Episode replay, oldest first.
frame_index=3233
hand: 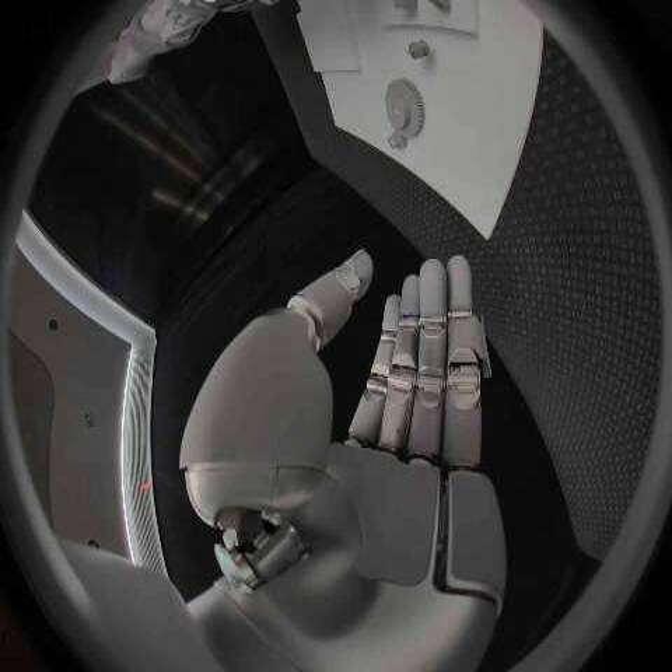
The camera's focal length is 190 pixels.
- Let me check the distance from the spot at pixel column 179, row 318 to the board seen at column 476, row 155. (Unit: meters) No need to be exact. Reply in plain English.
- Straight line: 1.95 m.
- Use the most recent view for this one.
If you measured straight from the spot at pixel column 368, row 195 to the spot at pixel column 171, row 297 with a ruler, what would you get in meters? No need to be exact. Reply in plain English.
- 1.96 m or so.
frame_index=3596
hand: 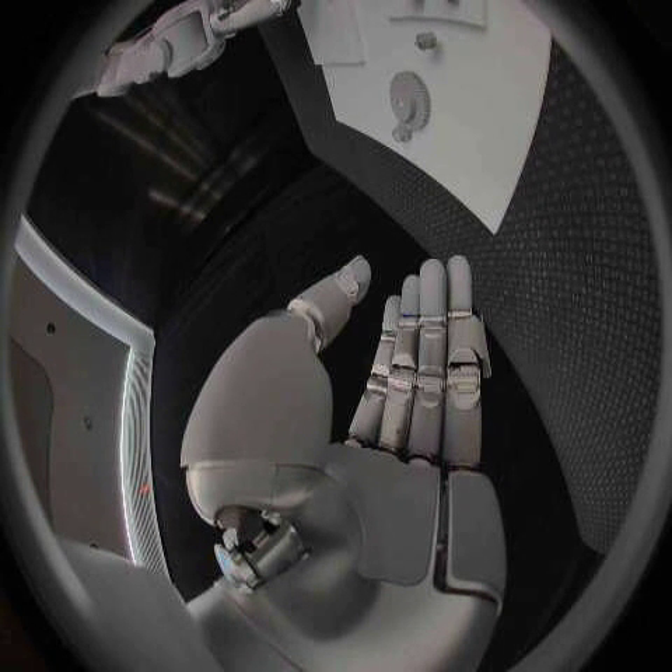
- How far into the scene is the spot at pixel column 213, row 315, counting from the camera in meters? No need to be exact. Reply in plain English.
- Depth: 1.21 m.
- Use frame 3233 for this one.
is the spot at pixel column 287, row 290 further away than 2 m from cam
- Nope
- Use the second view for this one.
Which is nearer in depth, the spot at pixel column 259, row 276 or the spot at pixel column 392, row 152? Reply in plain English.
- It's the spot at pixel column 392, row 152.
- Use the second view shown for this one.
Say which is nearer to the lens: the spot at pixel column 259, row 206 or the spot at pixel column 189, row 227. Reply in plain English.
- The spot at pixel column 189, row 227 is closer.
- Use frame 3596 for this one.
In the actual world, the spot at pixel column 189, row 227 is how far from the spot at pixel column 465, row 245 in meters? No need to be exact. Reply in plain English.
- They're about 1.84 m apart.
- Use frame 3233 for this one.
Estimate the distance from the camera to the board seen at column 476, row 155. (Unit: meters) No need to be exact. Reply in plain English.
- The board seen at column 476, row 155 sits about 0.13 m away.
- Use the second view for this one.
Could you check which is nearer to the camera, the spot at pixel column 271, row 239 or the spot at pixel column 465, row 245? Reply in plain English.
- the spot at pixel column 465, row 245
